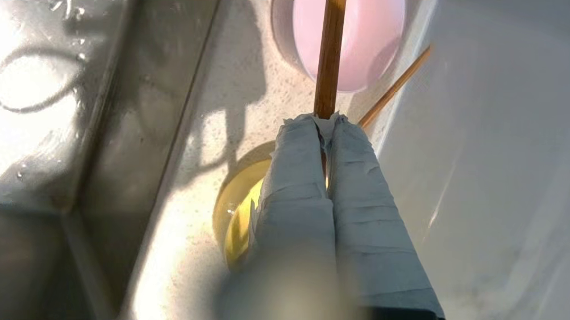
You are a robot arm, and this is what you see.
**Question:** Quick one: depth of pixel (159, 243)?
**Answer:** 29.9 cm

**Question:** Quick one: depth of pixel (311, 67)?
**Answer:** 31.1 cm

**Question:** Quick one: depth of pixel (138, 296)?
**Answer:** 30.1 cm

